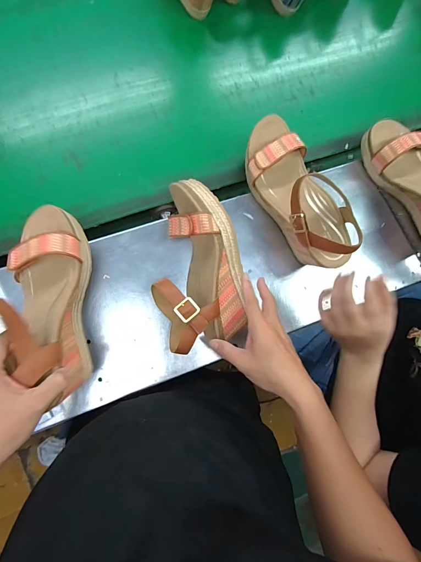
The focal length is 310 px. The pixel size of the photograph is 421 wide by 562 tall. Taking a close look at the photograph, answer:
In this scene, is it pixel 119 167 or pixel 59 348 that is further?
pixel 119 167

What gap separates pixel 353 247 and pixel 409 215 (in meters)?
0.24

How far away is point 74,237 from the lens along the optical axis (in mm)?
403

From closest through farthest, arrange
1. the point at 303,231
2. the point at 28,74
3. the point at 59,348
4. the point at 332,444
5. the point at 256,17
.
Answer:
the point at 332,444 < the point at 59,348 < the point at 303,231 < the point at 28,74 < the point at 256,17

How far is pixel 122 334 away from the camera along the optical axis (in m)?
0.48

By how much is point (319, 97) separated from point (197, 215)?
388 millimetres

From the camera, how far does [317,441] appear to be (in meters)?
0.33

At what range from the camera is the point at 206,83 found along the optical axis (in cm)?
55.2

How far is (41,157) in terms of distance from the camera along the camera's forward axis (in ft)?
1.67

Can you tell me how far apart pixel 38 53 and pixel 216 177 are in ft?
1.17

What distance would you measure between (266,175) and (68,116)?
34.5cm

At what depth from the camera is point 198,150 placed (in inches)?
21.43

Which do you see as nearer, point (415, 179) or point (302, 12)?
point (415, 179)

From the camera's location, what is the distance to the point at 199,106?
21.64 inches

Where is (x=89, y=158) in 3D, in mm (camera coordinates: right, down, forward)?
(-204, -207, 519)

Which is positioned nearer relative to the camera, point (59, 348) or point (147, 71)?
point (59, 348)

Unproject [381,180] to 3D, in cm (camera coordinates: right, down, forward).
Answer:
(30.7, -18.0, 55.2)

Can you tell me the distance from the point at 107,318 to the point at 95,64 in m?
0.42

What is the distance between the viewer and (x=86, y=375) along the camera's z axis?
1.349ft

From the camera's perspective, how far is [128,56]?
1.718ft

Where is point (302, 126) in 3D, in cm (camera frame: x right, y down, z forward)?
(17.4, -29.2, 58.3)

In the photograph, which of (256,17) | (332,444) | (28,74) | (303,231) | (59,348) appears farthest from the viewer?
(256,17)

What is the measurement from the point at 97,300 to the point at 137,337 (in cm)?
8.5
